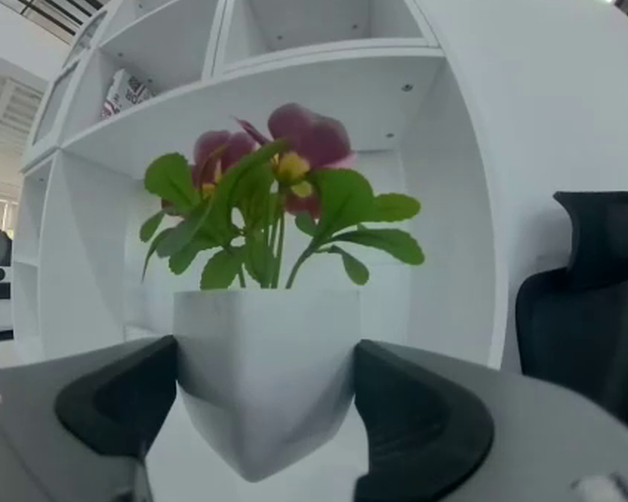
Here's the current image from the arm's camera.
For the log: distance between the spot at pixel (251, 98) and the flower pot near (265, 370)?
Looks like 31.7 centimeters.

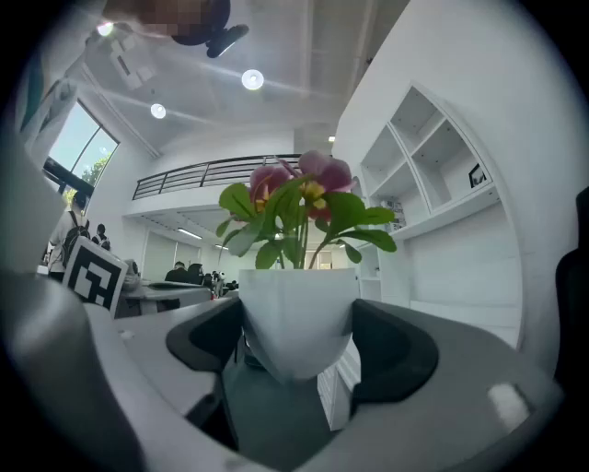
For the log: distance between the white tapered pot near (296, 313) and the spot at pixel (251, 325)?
Looks like 3.1 centimeters.

